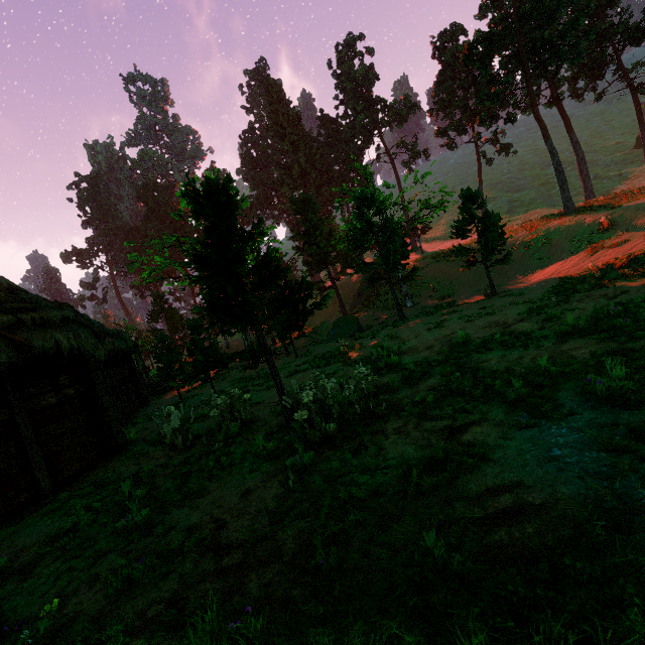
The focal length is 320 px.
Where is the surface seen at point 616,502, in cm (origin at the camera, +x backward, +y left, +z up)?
(-261, -238, -145)

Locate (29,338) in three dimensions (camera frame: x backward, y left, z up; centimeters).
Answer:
(-750, 681, -36)

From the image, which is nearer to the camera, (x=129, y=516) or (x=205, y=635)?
(x=205, y=635)

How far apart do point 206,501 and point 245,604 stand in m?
2.65

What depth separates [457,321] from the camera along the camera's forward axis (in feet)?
46.0

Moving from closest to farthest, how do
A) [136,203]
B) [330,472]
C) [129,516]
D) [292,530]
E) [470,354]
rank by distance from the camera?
[292,530] < [330,472] < [129,516] < [470,354] < [136,203]

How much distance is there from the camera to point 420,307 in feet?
75.1

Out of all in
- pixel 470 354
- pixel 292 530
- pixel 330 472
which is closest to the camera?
pixel 292 530

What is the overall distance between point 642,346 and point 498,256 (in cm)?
2241

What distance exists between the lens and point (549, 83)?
1325 inches

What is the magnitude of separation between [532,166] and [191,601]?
254 ft

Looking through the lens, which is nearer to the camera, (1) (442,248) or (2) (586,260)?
(2) (586,260)

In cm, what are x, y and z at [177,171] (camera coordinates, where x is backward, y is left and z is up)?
(-6900, 3094, 3224)

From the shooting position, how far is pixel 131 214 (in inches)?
3113

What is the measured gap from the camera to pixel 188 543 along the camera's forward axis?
4.14m

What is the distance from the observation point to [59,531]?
535 centimetres

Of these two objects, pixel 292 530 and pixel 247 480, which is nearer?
pixel 292 530

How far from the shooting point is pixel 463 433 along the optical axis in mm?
4734

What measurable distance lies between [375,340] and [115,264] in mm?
65906

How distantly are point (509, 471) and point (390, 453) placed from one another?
170 centimetres

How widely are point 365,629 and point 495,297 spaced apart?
17.9 m

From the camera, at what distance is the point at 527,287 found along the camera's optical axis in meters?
17.3

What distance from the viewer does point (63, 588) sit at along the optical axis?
13.5 feet
